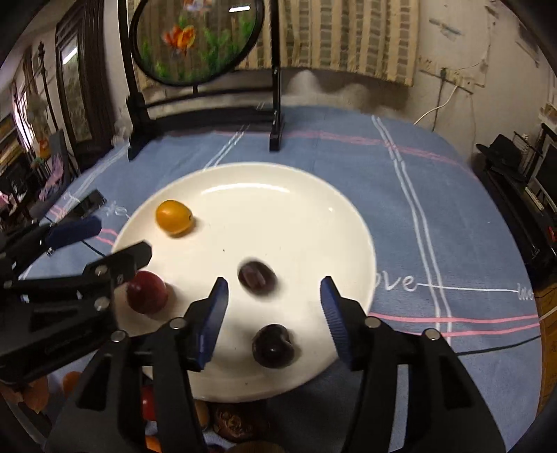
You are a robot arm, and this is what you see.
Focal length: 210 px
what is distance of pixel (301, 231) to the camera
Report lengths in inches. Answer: 8.6 inches
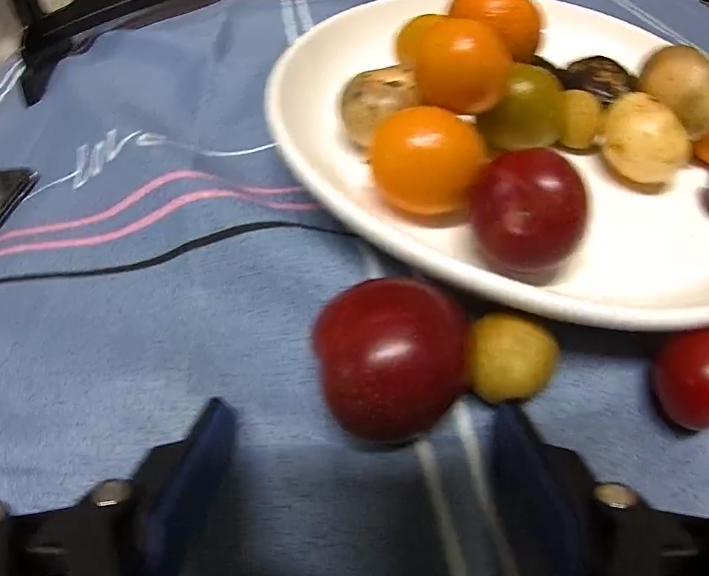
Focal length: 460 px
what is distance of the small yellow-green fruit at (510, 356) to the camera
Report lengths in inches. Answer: 4.2 inches
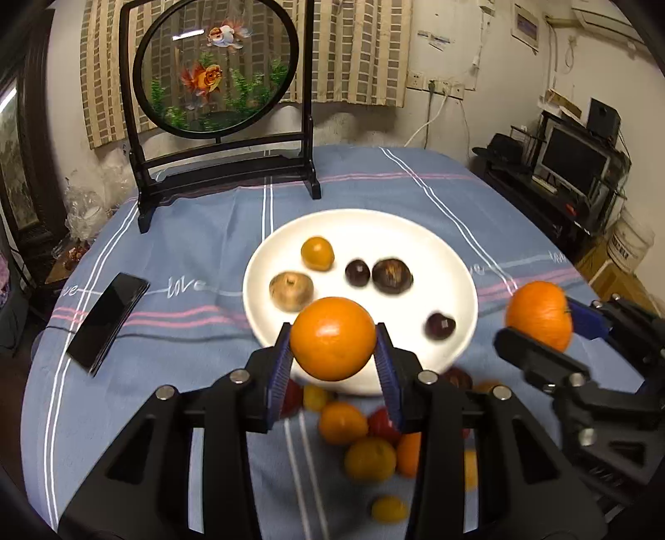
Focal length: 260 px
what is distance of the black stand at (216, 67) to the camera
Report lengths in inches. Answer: 12.0 inches
